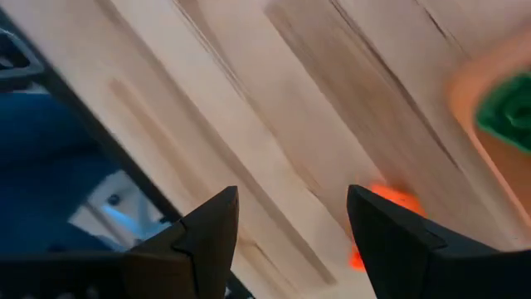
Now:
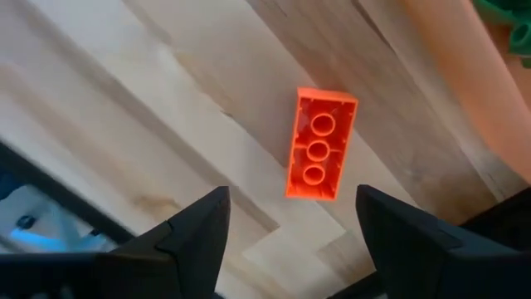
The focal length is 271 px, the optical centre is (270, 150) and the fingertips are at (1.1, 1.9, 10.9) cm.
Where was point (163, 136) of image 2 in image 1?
[259, 197]
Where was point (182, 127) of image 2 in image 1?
[275, 193]
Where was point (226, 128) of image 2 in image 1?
[309, 201]
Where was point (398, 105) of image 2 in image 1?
[458, 209]
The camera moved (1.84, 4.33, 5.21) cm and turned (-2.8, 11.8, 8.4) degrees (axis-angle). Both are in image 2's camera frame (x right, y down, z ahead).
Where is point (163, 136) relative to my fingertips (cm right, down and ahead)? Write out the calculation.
In image 1: (259, 197)
Lens distortion: small
Without the rotation = (259, 197) rotated by (2.8, -11.8, -8.4) degrees = (209, 190)
Shift in y = 190 - 136 = 54 px
Pixels from centre = 190 - 150 = 40 px
Depth = (focal length * move down - pixels from centre * move ahead) / shift = (271 * 4.33 - 40 * 5.21) / 54 = (1173.43 - 208.4) / 54 = 965.03 / 54 = 17.9 cm
Right of the camera = (x - centre x) * depth / focal length = (163 - 270) * 17.9 / 271 = -7.1 cm
Down from the camera = (y - centre y) * depth / focal length = (136 - 150) * 17.9 / 271 = -0.9 cm
From the fingertips = (right, down, depth) - fingertips = (-7.1, -0.9, 17.9) - (1.1, 1.9, 10.9) = (-8.2, -2.8, 7.0) cm
If I closed now, would that point be between the fingertips? no
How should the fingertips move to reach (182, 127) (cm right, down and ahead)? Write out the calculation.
In image 1: (275, 193)
Lens distortion: small
Without the rotation = (275, 193) rotated by (2.8, -11.8, -8.4) degrees = (224, 183)
Shift in y = 183 - 127 = 56 px
Pixels from centre = 183 - 150 = 33 px
Depth = (focal length * move down - pixels from centre * move ahead) / shift = (271 * 4.33 - 33 * 5.21) / 56 = (1173.43 - 171.93) / 56 = 1001.5 / 56 = 17.9 cm
Right of the camera = (x - centre x) * depth / focal length = (182 - 270) * 17.9 / 271 = -5.8 cm
Down from the camera = (y - centre y) * depth / focal length = (127 - 150) * 17.9 / 271 = -1.5 cm
From the fingertips = (right, down, depth) - fingertips = (-5.8, -1.5, 17.9) - (1.1, 1.9, 10.9) = (-6.9, -3.4, 7.0) cm
If I closed now, would that point be between the fingertips? no
